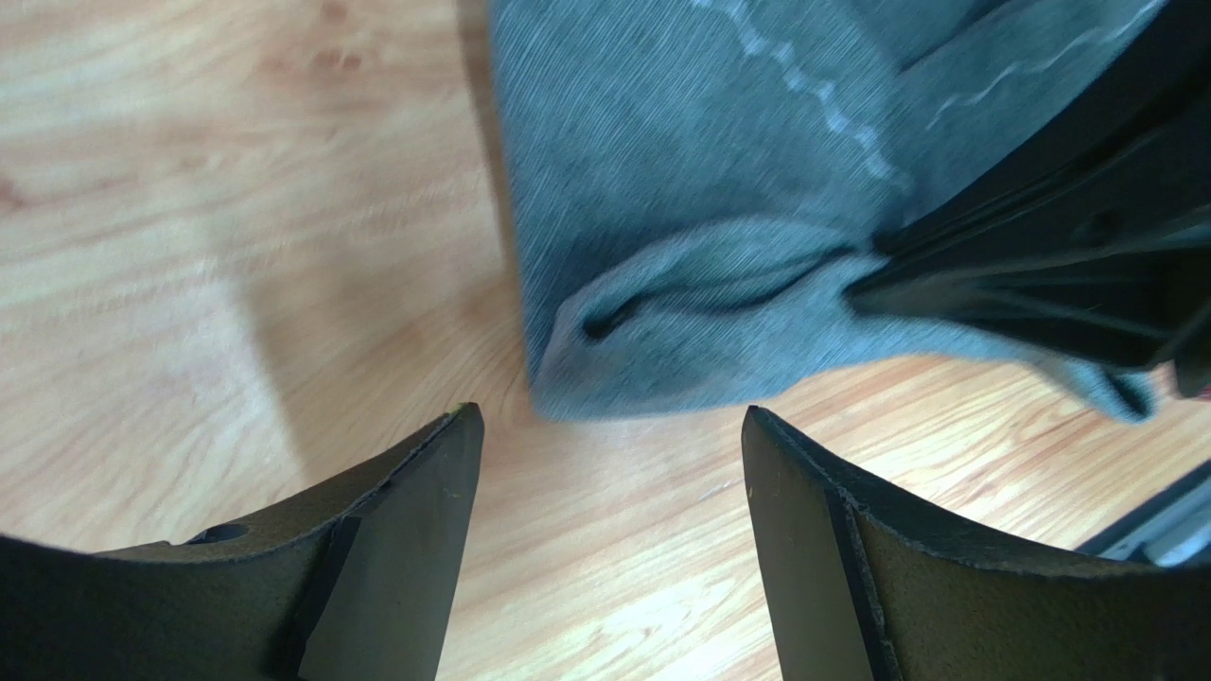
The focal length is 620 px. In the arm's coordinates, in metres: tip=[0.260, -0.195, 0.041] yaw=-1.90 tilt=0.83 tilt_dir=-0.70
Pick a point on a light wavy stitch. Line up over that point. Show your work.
Light wavy stitch: pixel (1099, 36)
Where the gripper would land: (581, 406)
Offset right in the image ≈ 0.172 m
Offset up in the image ≈ 0.115 m
Image right, in the arm's axes = (cos(yaw), sin(yaw)) = (cos(-1.90), sin(-1.90)) = (-0.323, -0.946)
Image up, in the arm's axes = (-sin(yaw), cos(yaw)) = (0.946, -0.323)
Move = offset right × image right + offset up × image up = 0.172 × (-0.323, -0.946) + 0.115 × (0.946, -0.323) = (0.053, -0.200) m
Goal = tip + move = (0.260, -0.195) + (0.053, -0.200) = (0.313, -0.395) m
Length of the move = √(0.053² + (-0.200)²) = 0.207 m
Lined up to begin with (within 0.02 m)? 0.207 ≥ 0.02, so no
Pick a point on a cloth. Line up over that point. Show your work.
Cloth: pixel (738, 130)
Where the gripper would land: (581, 406)
Offset right in the image ≈ 0.053 m
Offset up in the image ≈ 0.080 m
Image right, in the arm's axes = (cos(yaw), sin(yaw)) = (cos(-1.90), sin(-1.90)) = (-0.323, -0.946)
Image up, in the arm's axes = (-sin(yaw), cos(yaw)) = (0.946, -0.323)
Move = offset right × image right + offset up × image up = 0.053 × (-0.323, -0.946) + 0.080 × (0.946, -0.323) = (0.059, -0.076) m
Goal = tip + move = (0.260, -0.195) + (0.059, -0.076) = (0.319, -0.271) m
Length of the move = √(0.059² + (-0.076)²) = 0.096 m
Lined up to begin with (within 0.02 m)? 0.096 ≥ 0.02, so no
